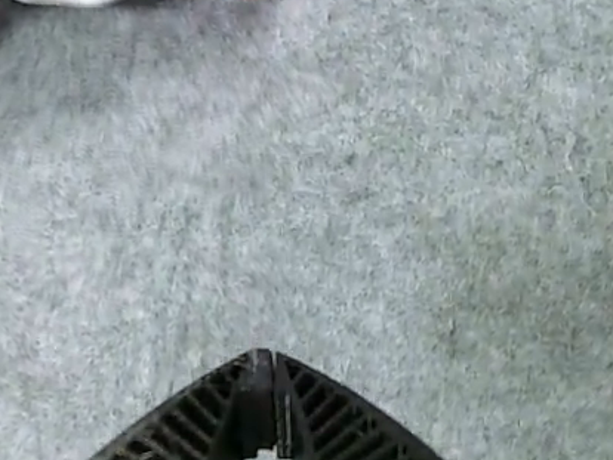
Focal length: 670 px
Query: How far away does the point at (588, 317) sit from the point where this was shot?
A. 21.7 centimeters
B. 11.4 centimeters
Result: A.
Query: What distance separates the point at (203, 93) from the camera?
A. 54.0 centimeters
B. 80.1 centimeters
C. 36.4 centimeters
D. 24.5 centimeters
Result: D.
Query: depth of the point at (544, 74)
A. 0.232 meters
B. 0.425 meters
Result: A.
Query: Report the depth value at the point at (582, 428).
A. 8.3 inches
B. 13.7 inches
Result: A.
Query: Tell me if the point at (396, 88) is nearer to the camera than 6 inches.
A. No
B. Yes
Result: A.
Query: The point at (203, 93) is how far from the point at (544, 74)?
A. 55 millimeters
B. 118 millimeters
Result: B.
